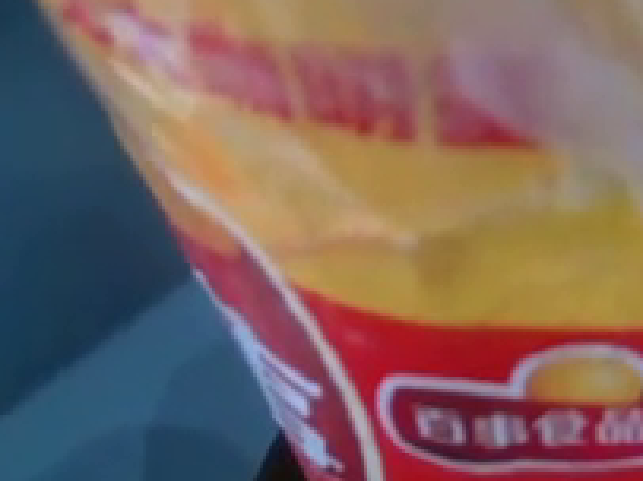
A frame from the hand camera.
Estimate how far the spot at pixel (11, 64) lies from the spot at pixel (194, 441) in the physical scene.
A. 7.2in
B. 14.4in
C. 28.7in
A. 7.2in

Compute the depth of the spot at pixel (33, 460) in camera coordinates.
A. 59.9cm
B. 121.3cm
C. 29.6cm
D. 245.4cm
C. 29.6cm

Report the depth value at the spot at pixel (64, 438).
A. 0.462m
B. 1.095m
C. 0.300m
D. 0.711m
C. 0.300m

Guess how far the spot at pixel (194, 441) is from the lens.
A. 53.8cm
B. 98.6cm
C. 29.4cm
C. 29.4cm

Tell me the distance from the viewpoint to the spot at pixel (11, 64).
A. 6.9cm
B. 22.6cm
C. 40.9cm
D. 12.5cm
C. 40.9cm

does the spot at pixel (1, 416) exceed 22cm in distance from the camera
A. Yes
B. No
A. Yes

